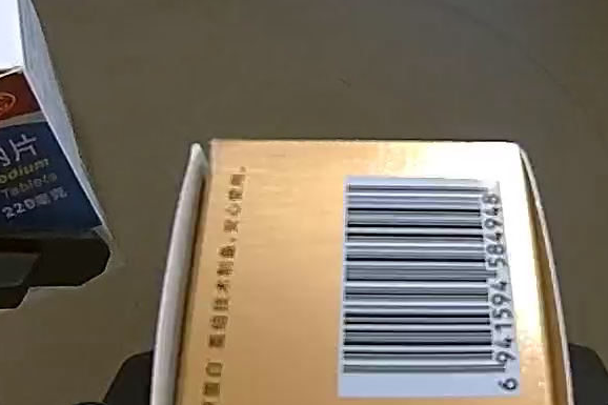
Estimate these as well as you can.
The barcode at (425, 267) is roughly 2.1 centimeters across.
The distance between the lens and the barcode at (425, 267) is 8.2 centimeters.
